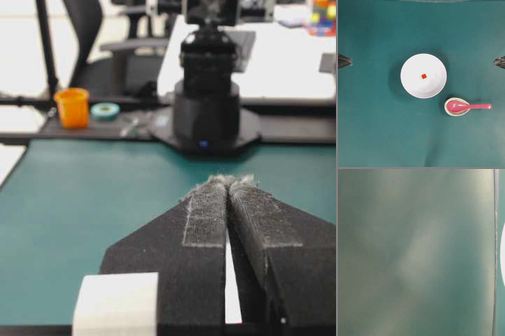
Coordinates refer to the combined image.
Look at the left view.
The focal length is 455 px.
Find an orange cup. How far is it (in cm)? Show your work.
Pixel: (72, 107)
Edge pixels: (57, 108), (88, 108)
Span in the image = 88 - 57 = 31 px
True span ≈ 5.5 cm
Distance from the camera = focal length · true span / span in the image = 455 · 5.5 / 31 = 80.7 cm
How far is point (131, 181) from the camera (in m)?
0.702
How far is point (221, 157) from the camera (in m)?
0.776
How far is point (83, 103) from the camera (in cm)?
83.6
